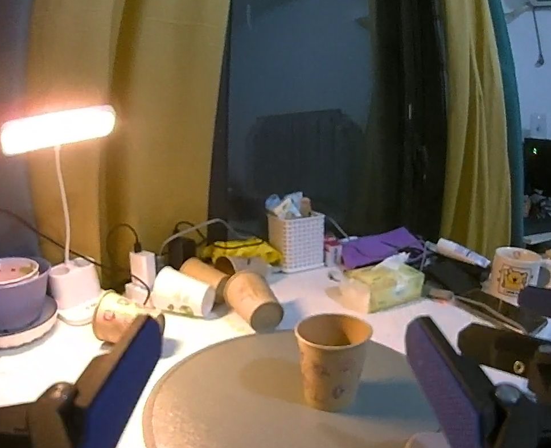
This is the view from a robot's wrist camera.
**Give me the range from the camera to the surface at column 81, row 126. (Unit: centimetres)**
Roughly 37.1 cm from the viewpoint.

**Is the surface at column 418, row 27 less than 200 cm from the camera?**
yes

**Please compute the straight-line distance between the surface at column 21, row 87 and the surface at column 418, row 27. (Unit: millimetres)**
It's about 1289 mm.

